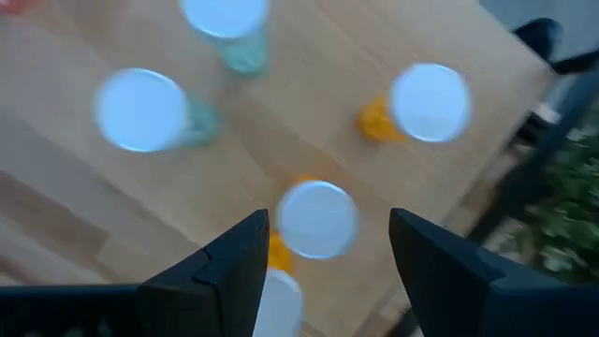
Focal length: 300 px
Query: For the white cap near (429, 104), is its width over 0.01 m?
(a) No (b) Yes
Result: b
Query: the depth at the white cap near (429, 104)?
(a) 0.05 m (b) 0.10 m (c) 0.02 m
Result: b
